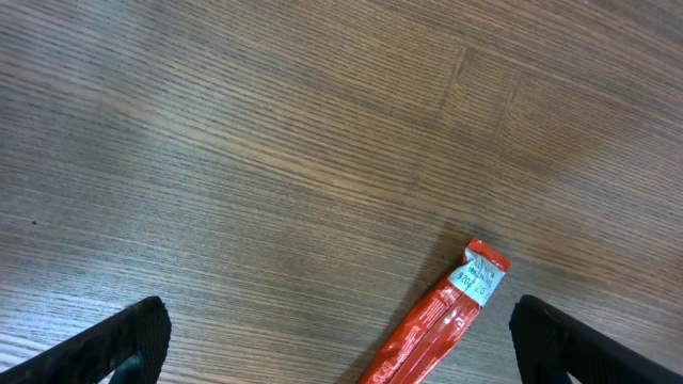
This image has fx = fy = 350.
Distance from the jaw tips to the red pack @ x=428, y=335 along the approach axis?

Approx. 0.071 m.

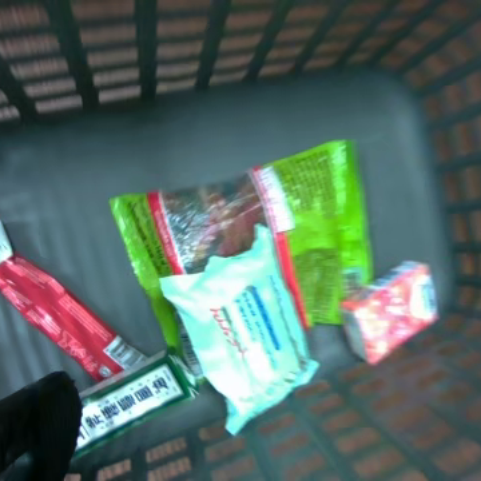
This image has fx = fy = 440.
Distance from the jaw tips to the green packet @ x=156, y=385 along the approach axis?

Approx. 0.131 m.

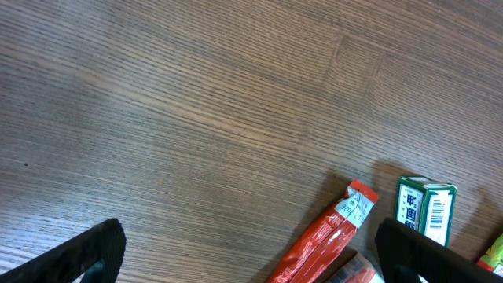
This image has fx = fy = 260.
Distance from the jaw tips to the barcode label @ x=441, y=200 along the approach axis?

Approx. 0.078 m.

